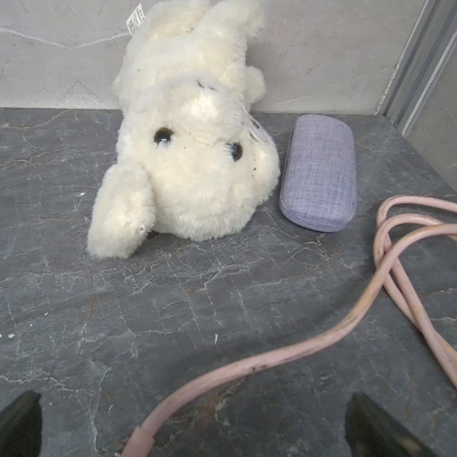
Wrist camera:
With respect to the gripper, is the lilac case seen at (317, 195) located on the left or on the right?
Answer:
Right
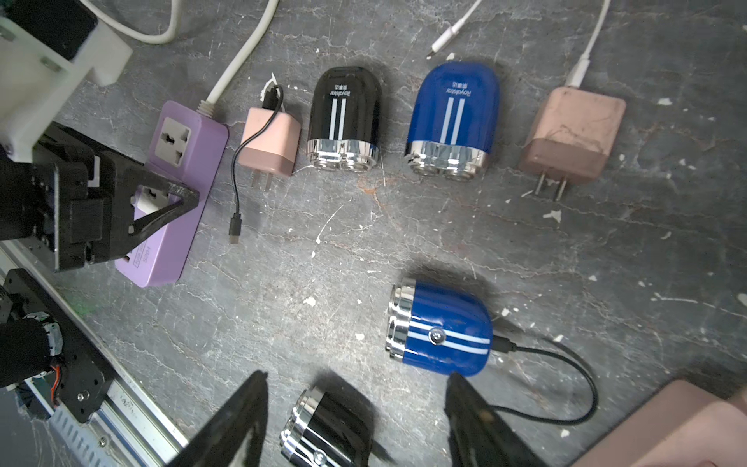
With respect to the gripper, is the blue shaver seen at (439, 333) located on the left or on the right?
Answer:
Right
